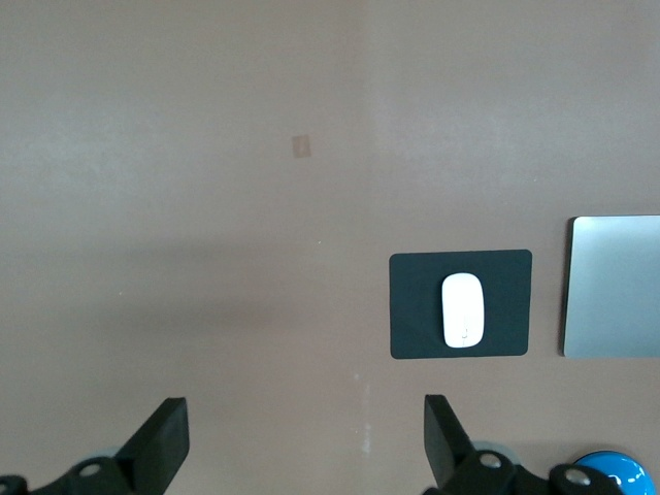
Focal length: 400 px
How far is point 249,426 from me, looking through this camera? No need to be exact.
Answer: 63cm
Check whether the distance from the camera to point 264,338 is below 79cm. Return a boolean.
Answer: true
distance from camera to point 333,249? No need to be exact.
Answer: 58cm
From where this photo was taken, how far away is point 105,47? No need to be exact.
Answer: 54cm
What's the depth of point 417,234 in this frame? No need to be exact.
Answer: 57cm
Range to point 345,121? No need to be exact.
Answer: 55cm
